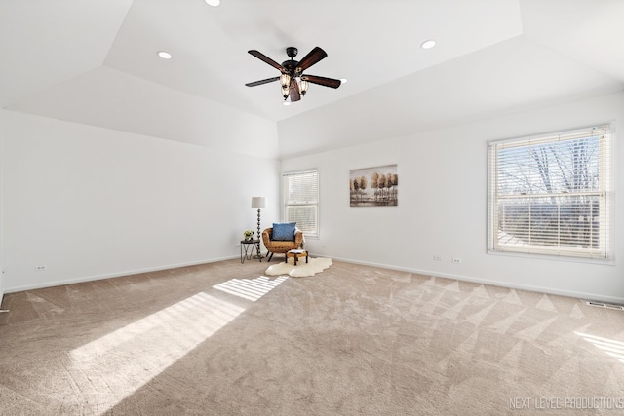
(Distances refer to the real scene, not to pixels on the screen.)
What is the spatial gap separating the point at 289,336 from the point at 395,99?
4.16 metres

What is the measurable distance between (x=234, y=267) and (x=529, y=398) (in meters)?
5.13

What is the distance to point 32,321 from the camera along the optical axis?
2965mm

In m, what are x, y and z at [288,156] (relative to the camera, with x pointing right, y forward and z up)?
(-0.69, 7.55, 1.50)

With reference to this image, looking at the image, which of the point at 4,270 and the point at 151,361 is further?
the point at 4,270

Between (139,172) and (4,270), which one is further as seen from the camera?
(139,172)

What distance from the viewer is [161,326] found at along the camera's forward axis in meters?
2.87

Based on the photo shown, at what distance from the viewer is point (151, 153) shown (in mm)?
5395

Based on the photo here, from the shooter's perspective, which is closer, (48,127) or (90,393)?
(90,393)

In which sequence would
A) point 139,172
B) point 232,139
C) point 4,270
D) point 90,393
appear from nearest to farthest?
point 90,393
point 4,270
point 139,172
point 232,139

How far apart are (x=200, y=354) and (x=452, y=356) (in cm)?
222

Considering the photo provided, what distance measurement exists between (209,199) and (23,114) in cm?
326

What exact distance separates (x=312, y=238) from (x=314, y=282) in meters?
2.55

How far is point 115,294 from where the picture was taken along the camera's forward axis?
391 centimetres

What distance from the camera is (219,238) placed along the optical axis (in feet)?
21.3

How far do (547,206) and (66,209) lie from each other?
781 cm

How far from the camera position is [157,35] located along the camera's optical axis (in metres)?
3.15

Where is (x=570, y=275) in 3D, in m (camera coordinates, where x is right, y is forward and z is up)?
(3.77, 3.79, -0.98)

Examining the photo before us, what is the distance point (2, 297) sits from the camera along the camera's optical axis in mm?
3654

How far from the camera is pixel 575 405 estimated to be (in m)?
1.71

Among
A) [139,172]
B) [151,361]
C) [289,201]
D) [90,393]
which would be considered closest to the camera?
[90,393]

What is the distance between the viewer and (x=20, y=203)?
405 cm

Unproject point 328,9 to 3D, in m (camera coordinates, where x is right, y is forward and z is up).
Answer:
(0.17, 2.68, 2.05)
